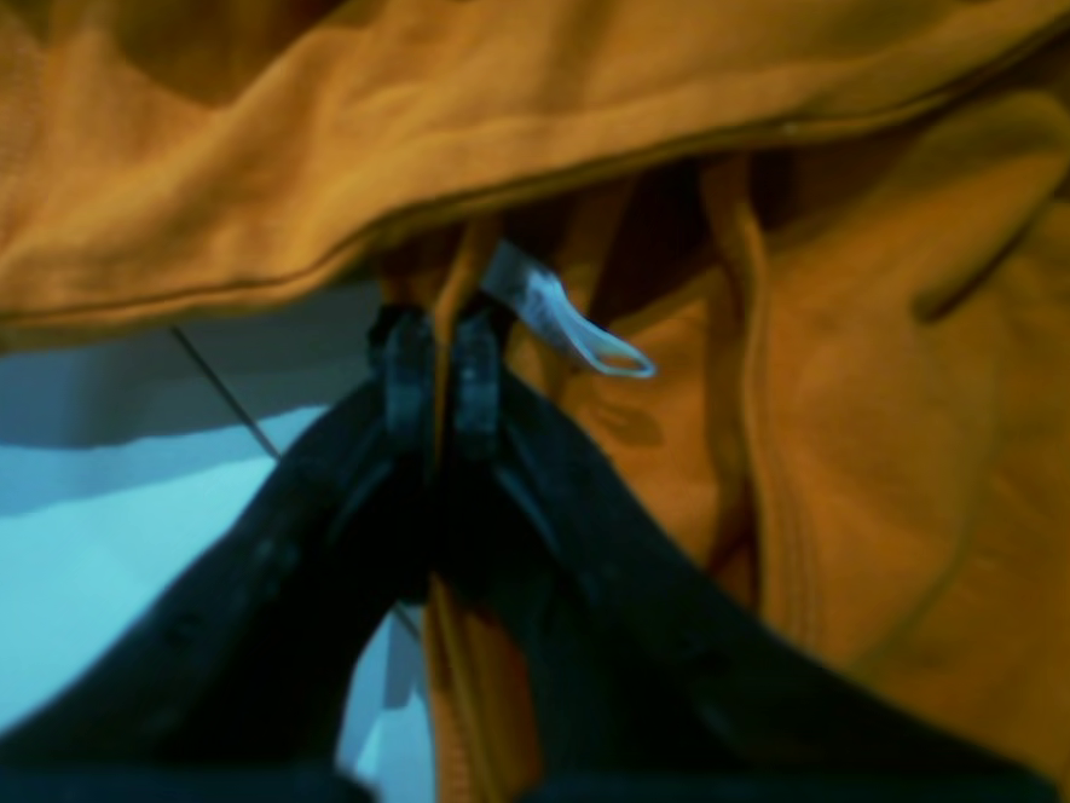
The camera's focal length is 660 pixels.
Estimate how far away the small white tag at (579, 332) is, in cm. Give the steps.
True span ≈ 3.4 cm
Edge pixels: (491, 259), (631, 376)
Span in the image = √((631 − 491)² + (376 − 259)²) = 182 px
Depth = focal length × true span / span in the image = 660 × 3.4 / 182 = 12.3 cm
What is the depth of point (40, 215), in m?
0.110
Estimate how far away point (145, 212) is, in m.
0.105
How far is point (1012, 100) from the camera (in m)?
0.122
